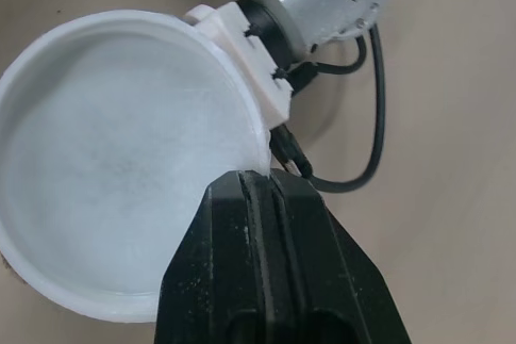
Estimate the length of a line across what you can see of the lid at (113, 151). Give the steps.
Physical size: about 6.9 cm
Opposite edges: (19, 274), (202, 36)
Size in the image = sqrt((202 - 19)^2 + (274 - 36)^2) = 300 px
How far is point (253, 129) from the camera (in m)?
0.10
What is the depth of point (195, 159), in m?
0.11
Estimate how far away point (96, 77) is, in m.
0.10
